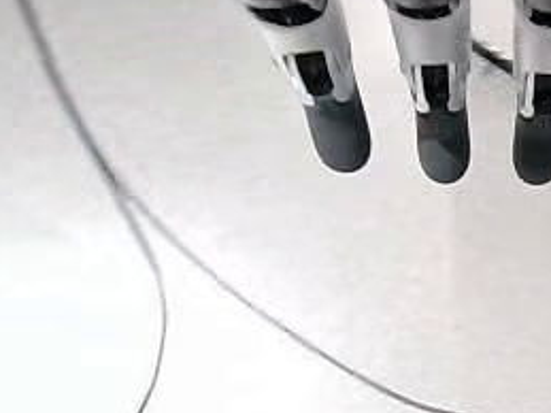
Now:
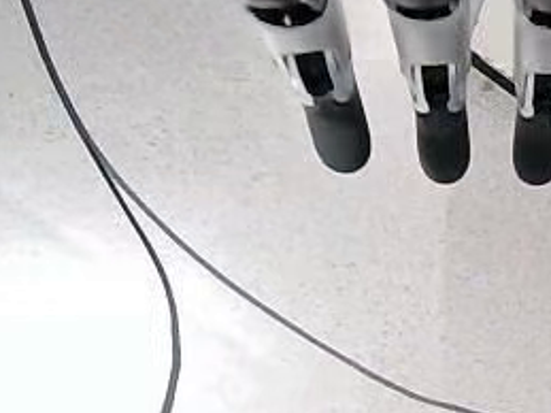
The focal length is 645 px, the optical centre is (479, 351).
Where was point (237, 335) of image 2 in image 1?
[246, 336]
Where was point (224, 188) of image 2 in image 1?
[228, 189]
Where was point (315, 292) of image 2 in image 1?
[323, 290]
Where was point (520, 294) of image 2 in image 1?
[531, 283]
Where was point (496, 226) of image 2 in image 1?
[504, 214]
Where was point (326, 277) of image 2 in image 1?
[333, 274]
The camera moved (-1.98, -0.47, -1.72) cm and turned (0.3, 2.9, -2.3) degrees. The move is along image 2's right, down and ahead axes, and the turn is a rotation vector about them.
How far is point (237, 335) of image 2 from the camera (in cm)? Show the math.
In image 1: (246, 336)
Lens distortion: small
Without the rotation = (246, 336) rotated by (-0.3, -2.9, 2.3) degrees = (209, 329)
Shift in x = 209 − 237 = -28 px
Pixels from centre = 209 − 479 = -270 px
Depth = (focal length × move right − pixels from centre × move ahead) / shift = (645 × (-1.98) − (-270) × (-1.72)) / (-28) = (-1277.1 − 464.4) / (-28) = -1741.5 / (-28) = 62.2 cm
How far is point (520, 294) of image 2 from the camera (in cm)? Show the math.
In image 1: (531, 283)
Lens distortion: small
Without the rotation = (531, 283) rotated by (-0.3, -2.9, 2.3) degrees = (501, 288)
Shift in x = 501 − 520 = -19 px
Pixels from centre = 501 − 479 = 22 px
Depth = (focal length × move right − pixels from centre × move ahead) / shift = (645 × (-1.98) − 22 × (-1.72)) / (-19) = (-1277.1 − (-37.84)) / (-19) = -1239.26 / (-19) = 65.2 cm
